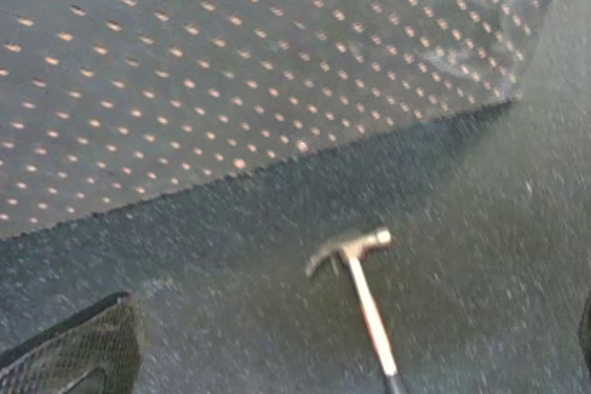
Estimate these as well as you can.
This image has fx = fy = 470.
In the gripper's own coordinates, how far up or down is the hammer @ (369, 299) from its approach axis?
Move 17.7 cm down.
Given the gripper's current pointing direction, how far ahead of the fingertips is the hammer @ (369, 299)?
Around 17.5 cm forward.
